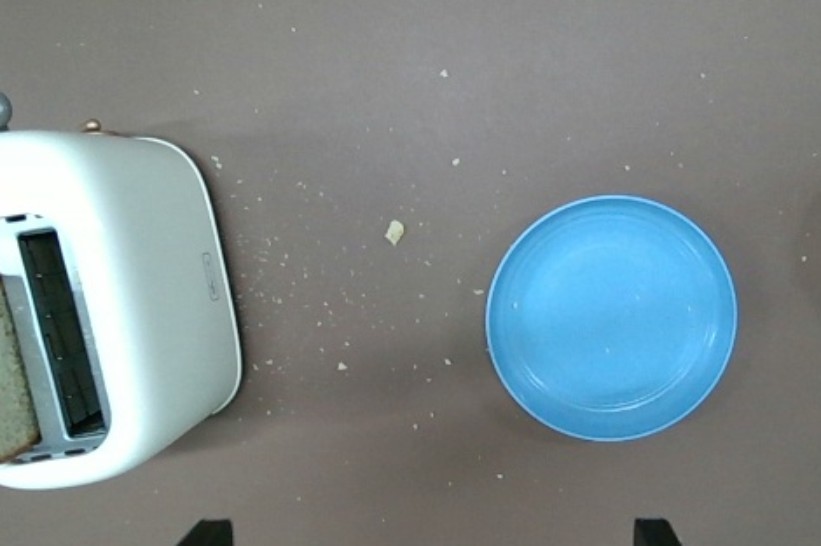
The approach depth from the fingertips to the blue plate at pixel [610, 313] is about 15.3 in.
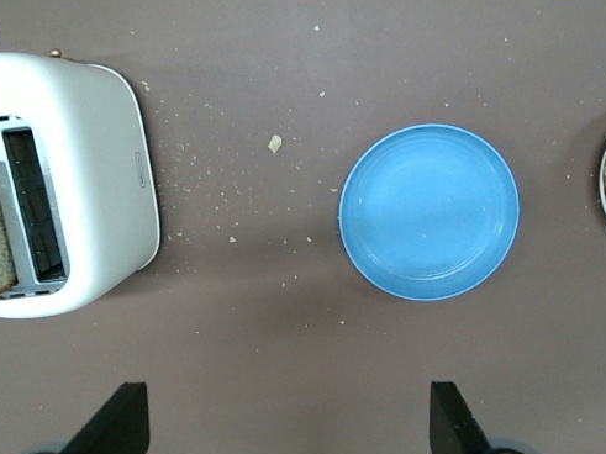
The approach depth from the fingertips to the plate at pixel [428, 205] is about 15.1 in.
